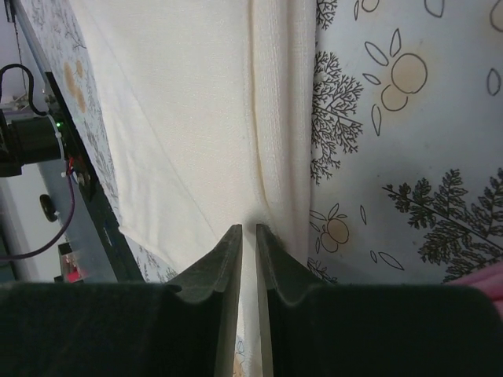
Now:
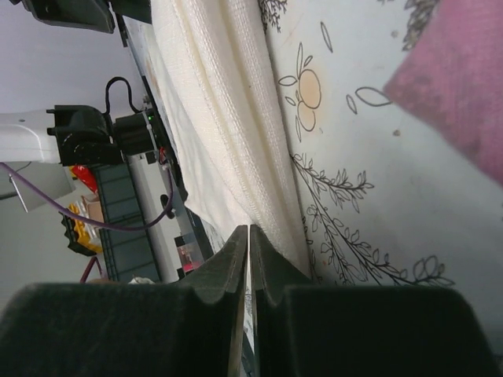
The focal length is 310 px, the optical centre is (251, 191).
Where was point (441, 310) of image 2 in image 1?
on the gripper
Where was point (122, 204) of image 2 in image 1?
out of view
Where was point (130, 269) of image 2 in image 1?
out of view
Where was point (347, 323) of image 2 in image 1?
on the gripper
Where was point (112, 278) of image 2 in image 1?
out of view
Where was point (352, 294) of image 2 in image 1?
on the gripper
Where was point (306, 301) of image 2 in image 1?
on the gripper
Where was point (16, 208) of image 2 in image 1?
out of view
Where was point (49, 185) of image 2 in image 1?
out of view
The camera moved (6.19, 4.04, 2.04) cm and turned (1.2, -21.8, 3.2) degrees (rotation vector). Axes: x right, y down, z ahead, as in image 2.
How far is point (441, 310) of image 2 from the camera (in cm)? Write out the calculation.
In image 1: it moves with the camera, so can't triangulate
Depth ≈ 3.2 cm
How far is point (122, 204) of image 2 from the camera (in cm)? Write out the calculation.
In image 1: out of view, so can't triangulate
Depth ≈ 257.9 cm
